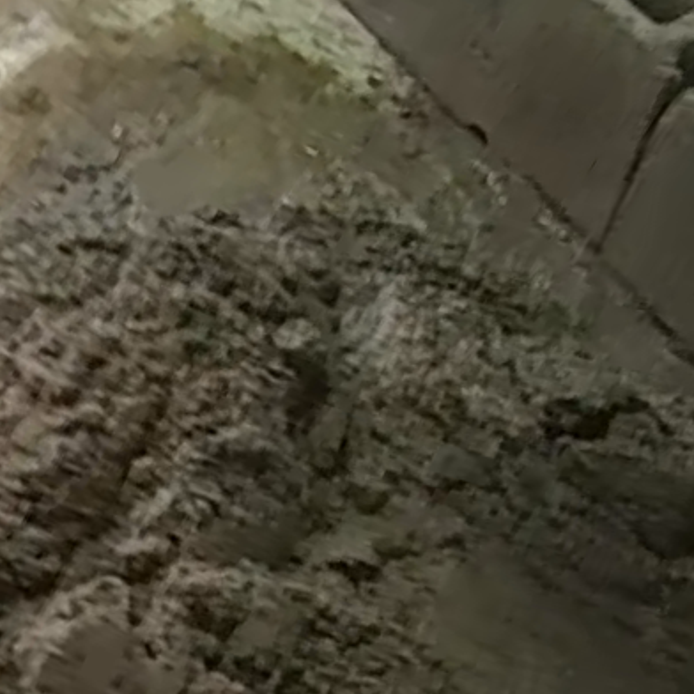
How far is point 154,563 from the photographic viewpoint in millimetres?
587

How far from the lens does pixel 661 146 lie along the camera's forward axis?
0.80m

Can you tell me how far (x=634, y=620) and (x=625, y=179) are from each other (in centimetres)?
32.5

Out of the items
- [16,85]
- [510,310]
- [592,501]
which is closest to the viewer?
[592,501]

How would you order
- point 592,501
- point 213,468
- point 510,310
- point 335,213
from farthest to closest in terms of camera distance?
1. point 335,213
2. point 510,310
3. point 592,501
4. point 213,468

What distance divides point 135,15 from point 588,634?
69.4 cm

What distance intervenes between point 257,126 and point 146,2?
19.0 centimetres

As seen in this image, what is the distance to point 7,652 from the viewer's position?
558 millimetres

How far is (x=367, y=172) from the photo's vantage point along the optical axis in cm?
92.6

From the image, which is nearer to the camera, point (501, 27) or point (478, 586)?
point (478, 586)

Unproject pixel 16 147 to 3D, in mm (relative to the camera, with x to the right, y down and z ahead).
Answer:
(-287, -173, 941)

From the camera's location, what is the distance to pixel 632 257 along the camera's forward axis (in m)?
0.85

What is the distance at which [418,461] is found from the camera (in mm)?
678

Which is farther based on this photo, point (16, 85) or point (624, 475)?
point (16, 85)

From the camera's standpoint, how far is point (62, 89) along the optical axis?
97.7cm

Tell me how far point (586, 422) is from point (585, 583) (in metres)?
0.10

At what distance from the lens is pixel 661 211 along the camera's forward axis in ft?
2.69

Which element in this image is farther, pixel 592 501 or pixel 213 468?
pixel 592 501

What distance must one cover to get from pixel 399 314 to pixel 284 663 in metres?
0.25

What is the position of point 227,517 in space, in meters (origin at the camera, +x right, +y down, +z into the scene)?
(-0.065, 0.093, 0.610)

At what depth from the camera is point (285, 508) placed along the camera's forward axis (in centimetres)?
64.2

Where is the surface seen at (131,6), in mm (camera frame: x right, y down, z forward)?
(-208, -330, 1048)

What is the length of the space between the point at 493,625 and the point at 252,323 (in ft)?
0.74
